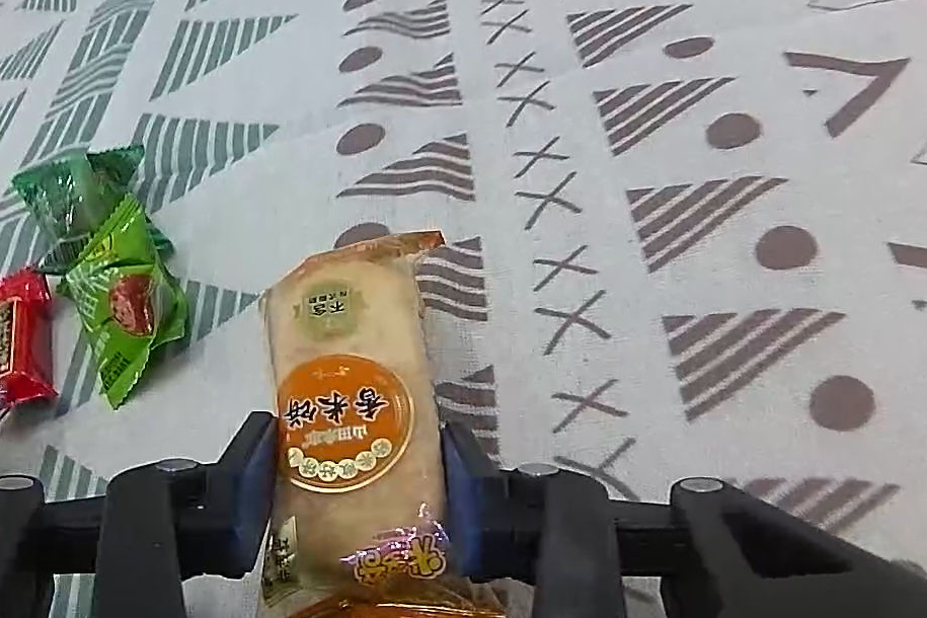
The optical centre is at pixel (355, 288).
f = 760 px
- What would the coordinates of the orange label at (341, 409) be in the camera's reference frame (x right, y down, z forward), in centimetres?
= -0.3, 2.7, 12.8
